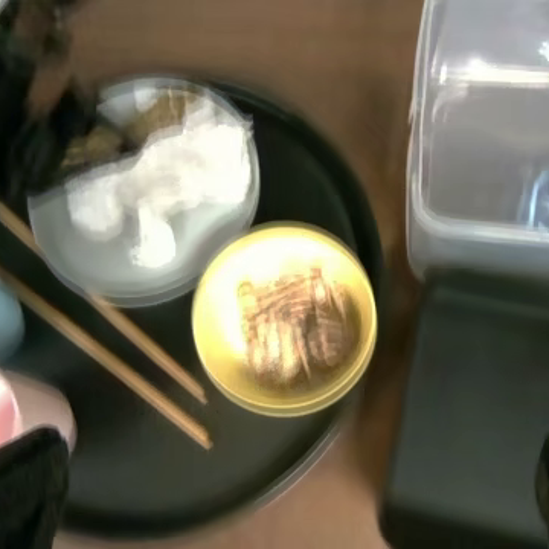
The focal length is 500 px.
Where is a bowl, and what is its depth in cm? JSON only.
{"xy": [284, 244], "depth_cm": 34.9}
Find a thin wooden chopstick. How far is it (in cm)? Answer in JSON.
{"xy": [54, 317], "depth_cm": 38.4}
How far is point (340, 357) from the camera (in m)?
0.328
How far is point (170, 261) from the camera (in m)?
0.388
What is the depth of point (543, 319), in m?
0.355
